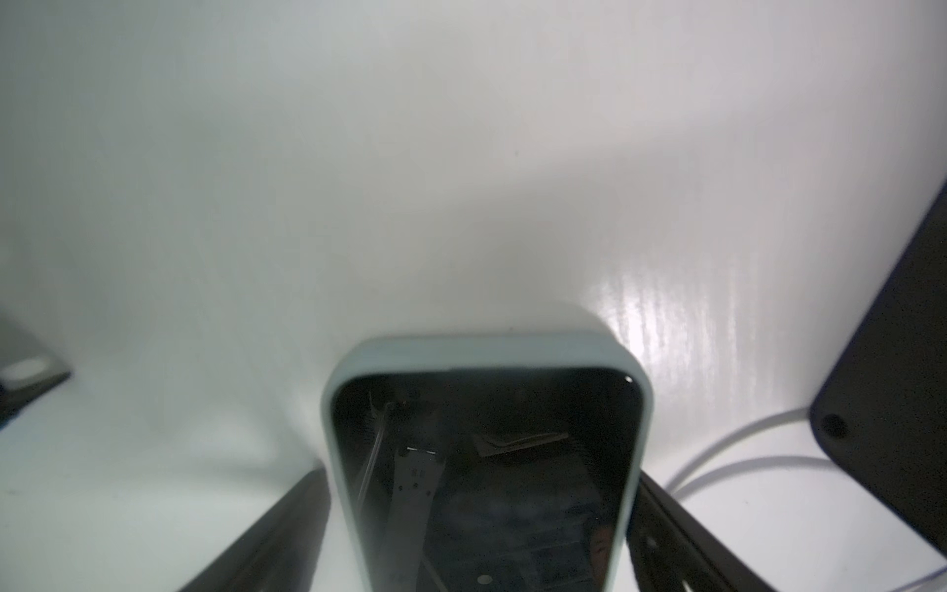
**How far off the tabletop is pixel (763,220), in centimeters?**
0.0

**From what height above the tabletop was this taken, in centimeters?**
6.7

